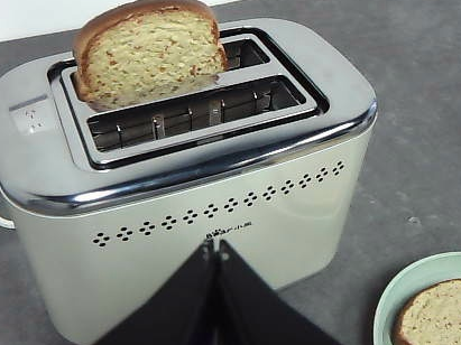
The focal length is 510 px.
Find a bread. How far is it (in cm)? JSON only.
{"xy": [153, 47], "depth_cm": 34.4}
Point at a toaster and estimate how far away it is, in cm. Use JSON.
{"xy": [247, 159], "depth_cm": 30.0}
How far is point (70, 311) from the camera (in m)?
0.354
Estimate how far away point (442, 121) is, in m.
0.613
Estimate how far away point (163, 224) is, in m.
0.306
